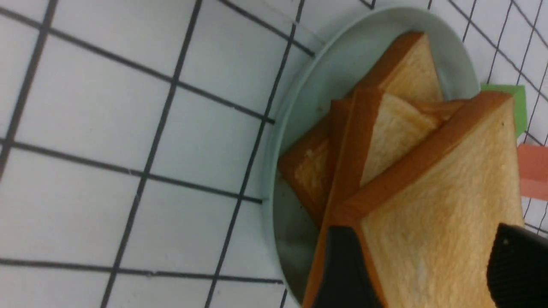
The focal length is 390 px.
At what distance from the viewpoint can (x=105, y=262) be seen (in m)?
0.158

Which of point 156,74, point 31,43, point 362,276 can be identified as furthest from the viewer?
point 156,74

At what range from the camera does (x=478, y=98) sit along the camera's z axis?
20.3 cm

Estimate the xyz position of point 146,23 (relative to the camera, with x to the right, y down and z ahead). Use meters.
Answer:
(-0.051, -0.053, 0.153)

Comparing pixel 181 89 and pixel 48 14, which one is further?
pixel 181 89

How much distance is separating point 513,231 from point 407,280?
0.069 metres

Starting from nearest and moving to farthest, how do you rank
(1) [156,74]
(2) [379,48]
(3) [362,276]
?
(3) [362,276], (1) [156,74], (2) [379,48]

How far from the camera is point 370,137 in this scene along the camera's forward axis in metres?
0.171

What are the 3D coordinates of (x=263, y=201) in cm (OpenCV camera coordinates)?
(-0.7, 2.2, 19.5)

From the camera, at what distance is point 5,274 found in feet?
0.454

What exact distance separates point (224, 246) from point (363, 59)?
0.128 meters

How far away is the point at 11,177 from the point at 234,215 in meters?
0.093

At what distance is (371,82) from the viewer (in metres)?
0.214

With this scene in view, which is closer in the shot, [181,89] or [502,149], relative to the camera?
[181,89]

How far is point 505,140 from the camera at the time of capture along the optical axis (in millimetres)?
199

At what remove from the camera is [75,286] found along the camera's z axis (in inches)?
6.02

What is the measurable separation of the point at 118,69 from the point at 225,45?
0.048 meters

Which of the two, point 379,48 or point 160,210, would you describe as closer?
point 160,210

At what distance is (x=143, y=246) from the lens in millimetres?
166

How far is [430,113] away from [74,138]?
0.166 m

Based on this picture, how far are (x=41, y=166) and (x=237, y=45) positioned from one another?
94 mm

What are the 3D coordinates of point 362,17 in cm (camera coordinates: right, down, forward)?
(4.2, -6.9, 19.0)

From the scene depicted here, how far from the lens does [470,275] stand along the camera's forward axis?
0.659 feet
